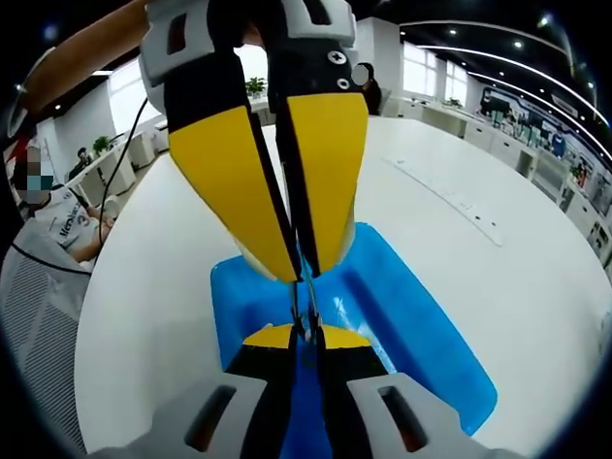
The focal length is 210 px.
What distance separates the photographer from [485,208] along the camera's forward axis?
0.25m

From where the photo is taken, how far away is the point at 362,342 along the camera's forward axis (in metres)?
0.08

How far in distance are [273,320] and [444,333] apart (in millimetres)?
122

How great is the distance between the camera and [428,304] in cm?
9.9

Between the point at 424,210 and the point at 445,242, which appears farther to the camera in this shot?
the point at 424,210

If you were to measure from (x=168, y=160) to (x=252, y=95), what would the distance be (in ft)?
8.85

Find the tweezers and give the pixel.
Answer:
[312,296]

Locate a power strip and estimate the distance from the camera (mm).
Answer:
[448,199], 271 mm

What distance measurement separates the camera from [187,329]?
0.463ft

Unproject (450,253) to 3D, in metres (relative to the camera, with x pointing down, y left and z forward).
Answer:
(0.027, -0.163, 0.190)

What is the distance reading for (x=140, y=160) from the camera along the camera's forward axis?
9.560ft

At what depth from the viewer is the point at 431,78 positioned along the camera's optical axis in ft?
11.43

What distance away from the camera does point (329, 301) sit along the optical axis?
6.30 inches

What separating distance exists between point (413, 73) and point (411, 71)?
0.285ft

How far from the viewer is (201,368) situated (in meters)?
0.12

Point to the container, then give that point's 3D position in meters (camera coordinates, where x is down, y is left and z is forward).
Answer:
[404, 317], at (0.061, -0.068, 0.120)

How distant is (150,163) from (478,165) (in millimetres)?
4700

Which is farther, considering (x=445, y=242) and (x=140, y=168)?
(x=140, y=168)

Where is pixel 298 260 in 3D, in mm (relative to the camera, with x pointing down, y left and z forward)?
(9, 2, 57)
